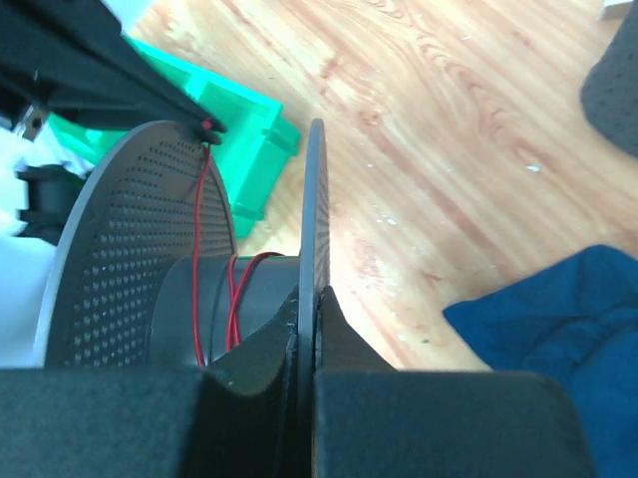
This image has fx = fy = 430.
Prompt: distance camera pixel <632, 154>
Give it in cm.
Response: 35.3

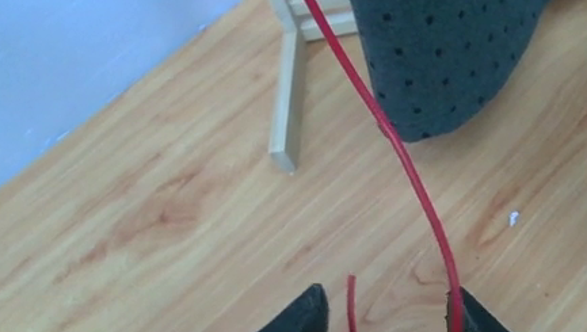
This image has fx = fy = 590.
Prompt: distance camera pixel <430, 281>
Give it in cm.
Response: 34.4

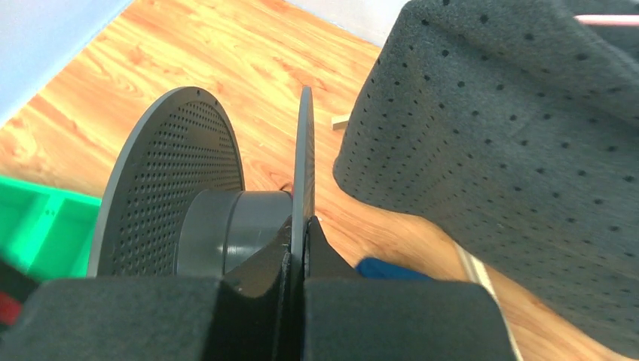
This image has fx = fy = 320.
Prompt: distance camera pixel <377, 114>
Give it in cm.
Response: 29.4

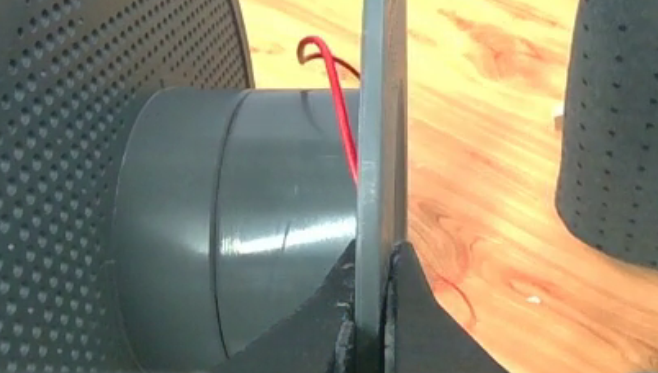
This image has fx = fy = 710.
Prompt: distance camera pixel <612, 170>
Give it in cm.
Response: 42.1

